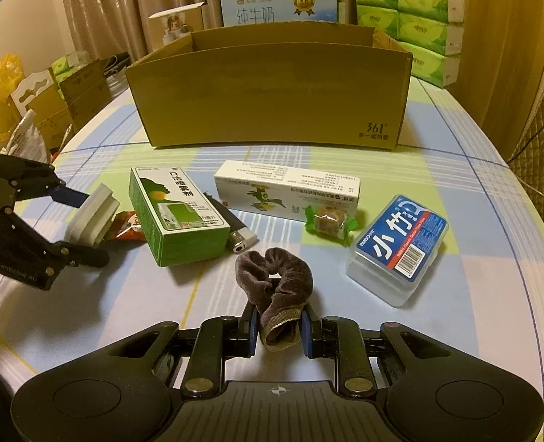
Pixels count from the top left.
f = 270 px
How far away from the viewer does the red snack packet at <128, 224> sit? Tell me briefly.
22.9 cm or so.
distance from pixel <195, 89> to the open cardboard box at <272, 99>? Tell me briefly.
~9.0 cm
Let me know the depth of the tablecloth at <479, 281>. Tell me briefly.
Maybe 17.8 cm.
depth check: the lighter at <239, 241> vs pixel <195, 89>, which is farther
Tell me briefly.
Pixel <195, 89>, I'd say.
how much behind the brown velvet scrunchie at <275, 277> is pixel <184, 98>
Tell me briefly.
Pixel <184, 98> sits 15.7 cm further back.
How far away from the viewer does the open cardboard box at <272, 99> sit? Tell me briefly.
Somewhere near 28.4 cm.
